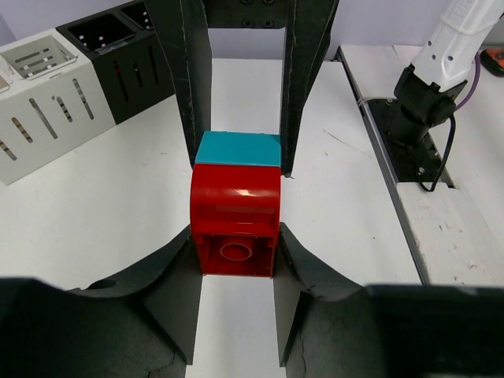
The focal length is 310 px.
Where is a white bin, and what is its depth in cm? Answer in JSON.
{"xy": [39, 102], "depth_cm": 41.6}
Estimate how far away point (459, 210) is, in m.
0.50
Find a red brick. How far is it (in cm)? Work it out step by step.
Position in the image: (236, 220)
Opposite edges: (190, 218), (279, 222)
Size in the image = √((279 − 190)² + (222 − 218)²) = 89 px
Real size ≈ 3.3 cm
Distance = focal length × real size / size in the image = 310 × 3.3 / 89 = 11.5 cm
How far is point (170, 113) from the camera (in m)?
0.56
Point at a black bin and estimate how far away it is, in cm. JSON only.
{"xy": [118, 55], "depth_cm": 45.6}
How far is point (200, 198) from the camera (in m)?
0.11
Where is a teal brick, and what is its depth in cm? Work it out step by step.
Position in the image: (238, 149)
Opposite edges: (198, 147), (280, 150)
Size in the image = √((280 − 198)² + (150 − 147)²) = 82 px
Real size ≈ 3.1 cm
Distance = focal length × real size / size in the image = 310 × 3.1 / 82 = 11.7 cm
